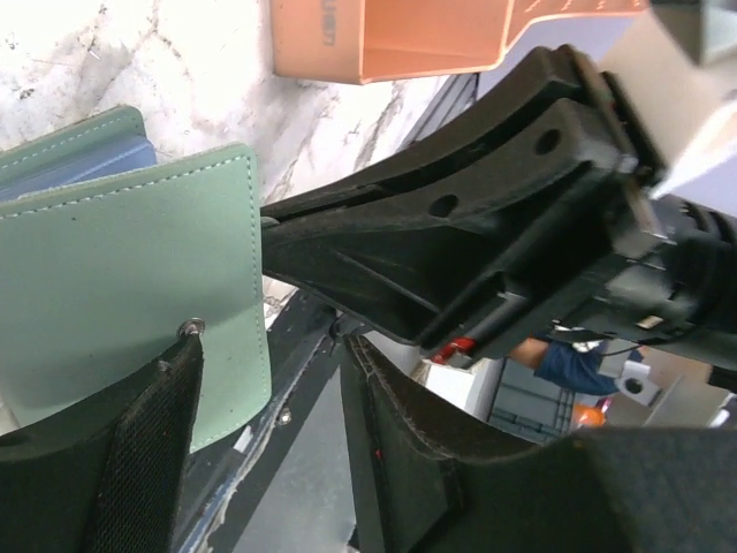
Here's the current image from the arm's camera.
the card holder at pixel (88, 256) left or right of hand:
Left
